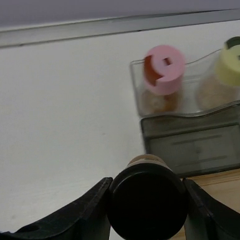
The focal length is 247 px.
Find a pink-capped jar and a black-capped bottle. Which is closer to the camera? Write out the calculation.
Pink-capped jar: at (164, 65), depth ≈ 26.6 cm
Black-capped bottle: at (146, 215), depth ≈ 11.7 cm
Compare the depths: 11.7 < 26.6
Answer: black-capped bottle
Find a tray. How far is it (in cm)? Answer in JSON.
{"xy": [208, 142], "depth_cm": 36.1}
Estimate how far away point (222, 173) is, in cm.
33.2
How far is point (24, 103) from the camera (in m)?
0.372
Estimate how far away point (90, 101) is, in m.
0.374
